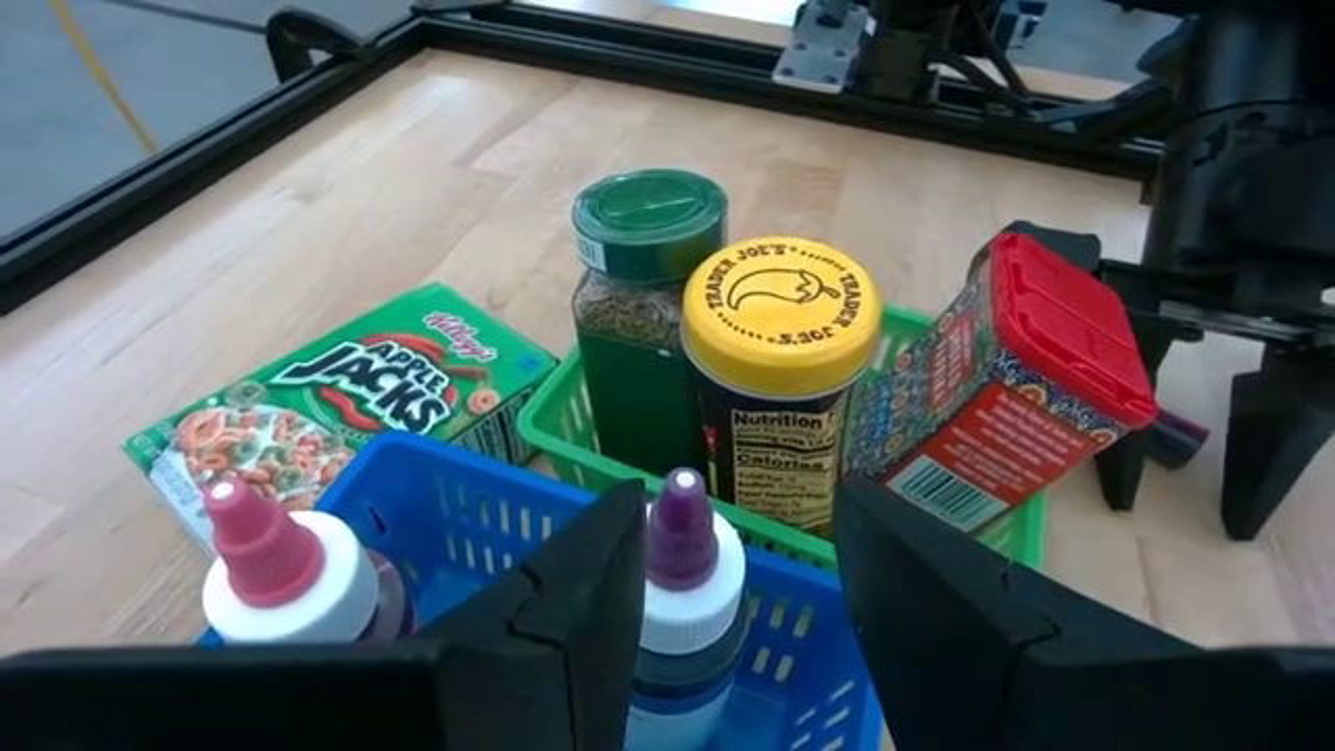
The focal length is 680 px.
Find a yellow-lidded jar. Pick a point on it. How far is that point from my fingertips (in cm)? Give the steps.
Where the fingertips would meet: at (735, 500), depth ≈ 11.0 cm
Yellow-lidded jar: at (781, 324), depth ≈ 15.7 cm
Forward = object depth - fingertip depth = 15.7 - 11.0 = 4.7 cm
Right of the fingertips ≈ 1.5 cm
Down from the fingertips ≈ -3.3 cm
Straight-line distance = sqrt(forward^2 + right^2 + down^2) = sqrt(4.7^2 + 1.5^2 + (-3.3)^2) = 5.9 cm
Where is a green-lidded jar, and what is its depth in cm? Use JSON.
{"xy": [651, 211], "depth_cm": 18.8}
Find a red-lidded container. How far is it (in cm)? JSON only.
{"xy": [1016, 389], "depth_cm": 17.1}
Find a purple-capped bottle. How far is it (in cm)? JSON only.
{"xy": [693, 635], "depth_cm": 12.6}
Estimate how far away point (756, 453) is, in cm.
17.6
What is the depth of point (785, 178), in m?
0.42
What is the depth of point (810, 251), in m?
0.17
